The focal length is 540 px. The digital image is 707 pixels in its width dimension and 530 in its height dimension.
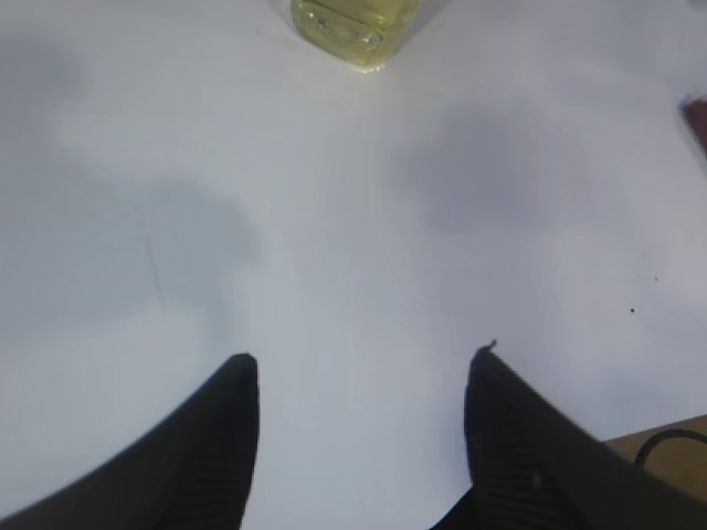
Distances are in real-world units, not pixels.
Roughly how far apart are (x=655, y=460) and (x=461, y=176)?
0.787 ft

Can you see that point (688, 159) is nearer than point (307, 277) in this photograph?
No

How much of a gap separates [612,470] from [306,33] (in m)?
0.264

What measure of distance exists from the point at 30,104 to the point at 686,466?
1.518ft

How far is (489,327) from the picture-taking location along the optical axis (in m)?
0.301

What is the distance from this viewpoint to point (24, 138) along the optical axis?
0.890ft

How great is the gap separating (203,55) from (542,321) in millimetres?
234

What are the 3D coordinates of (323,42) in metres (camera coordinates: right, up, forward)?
(-0.016, 0.108, 0.288)

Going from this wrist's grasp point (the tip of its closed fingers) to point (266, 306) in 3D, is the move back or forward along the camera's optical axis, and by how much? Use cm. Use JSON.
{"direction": "forward", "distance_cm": 16.3}

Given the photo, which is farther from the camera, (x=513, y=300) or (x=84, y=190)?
(x=513, y=300)

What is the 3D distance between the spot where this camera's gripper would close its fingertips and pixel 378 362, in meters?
0.173

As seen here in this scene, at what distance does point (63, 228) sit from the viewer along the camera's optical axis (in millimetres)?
272

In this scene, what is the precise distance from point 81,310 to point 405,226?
171 millimetres

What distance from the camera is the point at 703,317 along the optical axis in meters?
0.320

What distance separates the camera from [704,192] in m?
0.325

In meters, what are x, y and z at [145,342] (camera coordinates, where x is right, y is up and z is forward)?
(-0.105, -0.048, 0.274)

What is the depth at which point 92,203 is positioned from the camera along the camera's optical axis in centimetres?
27.4

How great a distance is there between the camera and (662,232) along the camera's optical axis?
320 millimetres

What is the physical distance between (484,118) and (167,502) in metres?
0.279

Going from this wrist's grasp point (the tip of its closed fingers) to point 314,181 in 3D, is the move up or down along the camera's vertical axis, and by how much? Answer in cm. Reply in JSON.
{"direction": "up", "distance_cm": 6.7}

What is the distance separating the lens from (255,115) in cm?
28.9

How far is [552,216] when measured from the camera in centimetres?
31.0

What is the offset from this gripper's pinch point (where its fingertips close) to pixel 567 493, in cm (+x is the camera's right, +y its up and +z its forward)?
(2.5, 0.0, -5.1)

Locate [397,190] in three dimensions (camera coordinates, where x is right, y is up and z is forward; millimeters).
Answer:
(24, 31, 298)

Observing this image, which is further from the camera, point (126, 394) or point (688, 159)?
point (688, 159)
